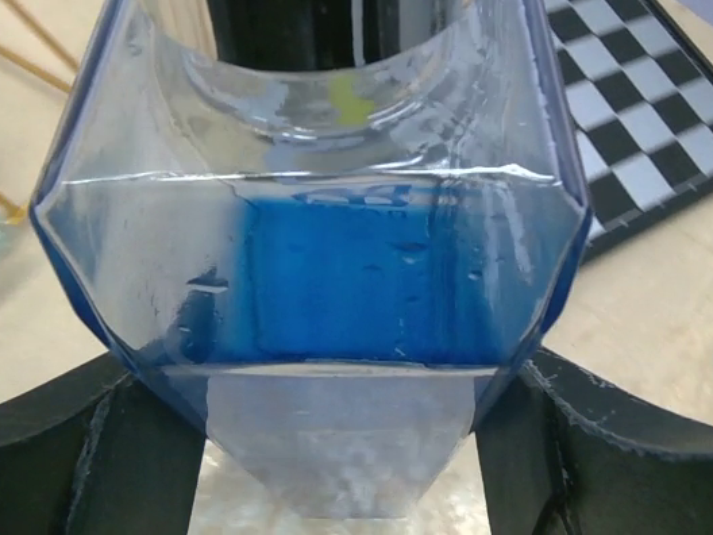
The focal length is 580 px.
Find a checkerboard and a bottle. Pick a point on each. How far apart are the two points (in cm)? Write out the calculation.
Checkerboard: at (671, 135), depth ≈ 44.4 cm
Bottle: at (309, 211), depth ≈ 6.3 cm
Difference across the image ≈ 24.5 cm
Depth difference = 44.4 - 6.3 = 38.1 cm
Total distance = √(difference across the image² + depth difference²) = √(24.5² + 38.1²) = 45.3 cm
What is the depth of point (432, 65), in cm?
6.6
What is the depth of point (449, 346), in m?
0.07
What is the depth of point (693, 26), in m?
0.54
